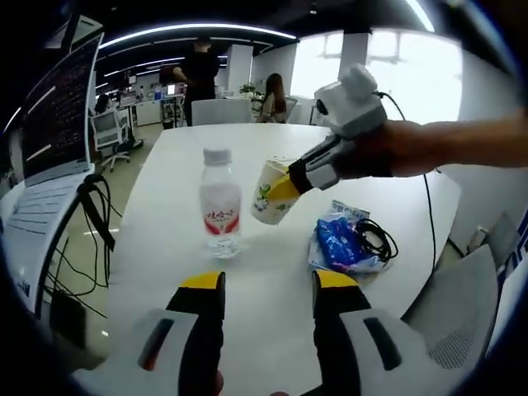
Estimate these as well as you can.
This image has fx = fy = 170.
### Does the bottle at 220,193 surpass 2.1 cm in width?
Yes

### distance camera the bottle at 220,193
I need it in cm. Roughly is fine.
That's 19 cm.

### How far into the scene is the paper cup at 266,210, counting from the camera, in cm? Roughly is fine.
It's roughly 25 cm from the lens.

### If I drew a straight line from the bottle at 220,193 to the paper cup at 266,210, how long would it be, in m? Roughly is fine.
Best guess: 0.08 m.

